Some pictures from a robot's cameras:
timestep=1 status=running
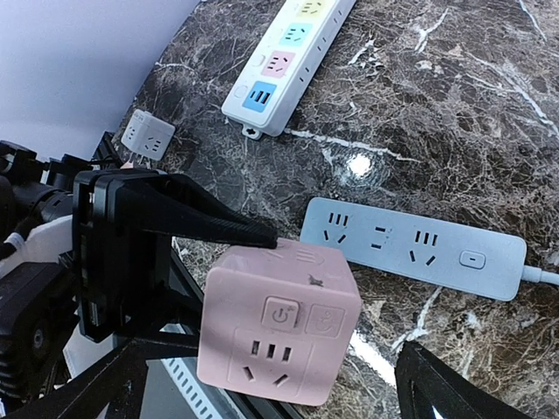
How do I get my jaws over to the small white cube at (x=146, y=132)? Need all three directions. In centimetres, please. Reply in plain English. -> Along the gripper's own axes, the small white cube at (x=146, y=132) is offset from the fingertips by 17.8 cm left, 1.8 cm up and 33.3 cm forward.
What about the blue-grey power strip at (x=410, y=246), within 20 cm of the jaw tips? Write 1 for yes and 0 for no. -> 1
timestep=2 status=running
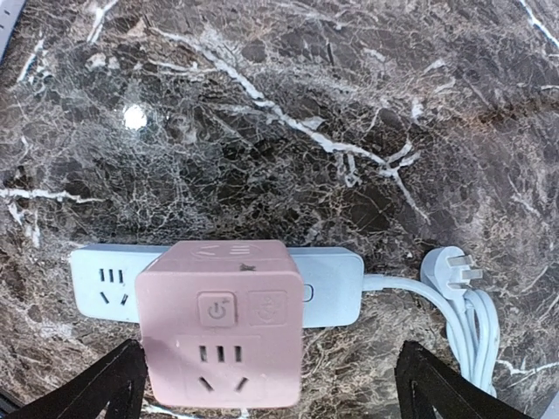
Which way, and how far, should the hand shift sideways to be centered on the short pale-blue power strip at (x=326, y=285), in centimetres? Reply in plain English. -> The lateral shift required before the jaws line up with the short pale-blue power strip at (x=326, y=285) is 3.0 cm right.
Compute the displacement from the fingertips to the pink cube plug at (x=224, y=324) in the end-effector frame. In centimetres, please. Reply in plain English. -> Along the gripper's own axes, the pink cube plug at (x=224, y=324) is offset from the fingertips by 1.7 cm left, 1.1 cm up and 0.8 cm forward.
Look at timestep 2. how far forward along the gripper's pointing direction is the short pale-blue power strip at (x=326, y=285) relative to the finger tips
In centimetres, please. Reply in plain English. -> Depth-wise, along the approach, the short pale-blue power strip at (x=326, y=285) lies in front of the fingers by 6.4 cm.
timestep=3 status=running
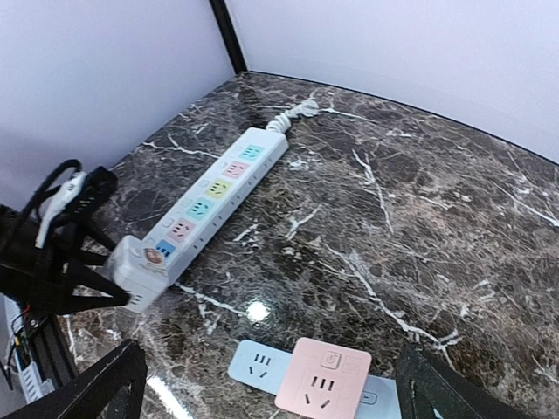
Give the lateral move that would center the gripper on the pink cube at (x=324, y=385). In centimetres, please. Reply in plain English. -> The left-right offset of the pink cube at (x=324, y=385) with respect to the end effector is 3.8 cm right.
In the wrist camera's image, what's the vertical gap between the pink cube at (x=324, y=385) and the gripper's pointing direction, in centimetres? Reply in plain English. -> The end-effector-frame vertical offset from the gripper line to the pink cube at (x=324, y=385) comes out to 10.8 cm down.
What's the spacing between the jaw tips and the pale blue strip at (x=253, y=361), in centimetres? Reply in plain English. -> Straight-line range from the fingertips to the pale blue strip at (x=253, y=361): 20.0 cm.
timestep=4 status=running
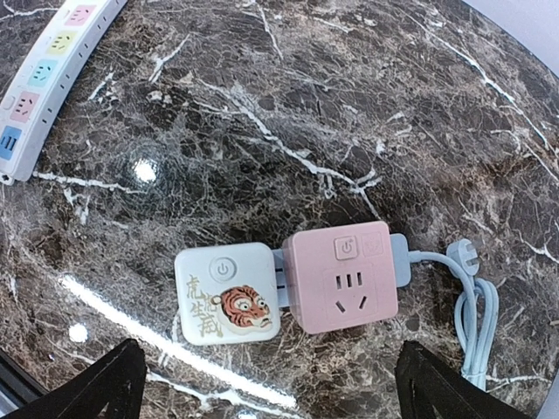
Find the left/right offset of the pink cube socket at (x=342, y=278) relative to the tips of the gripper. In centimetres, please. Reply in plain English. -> Measured sideways from the fingers, the position of the pink cube socket at (x=342, y=278) is 3.9 cm right.
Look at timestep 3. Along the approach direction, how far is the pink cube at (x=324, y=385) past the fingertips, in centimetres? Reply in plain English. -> Projected onto the approach axis, the distance from the fingertips to the pink cube at (x=324, y=385) comes to 5.4 cm.
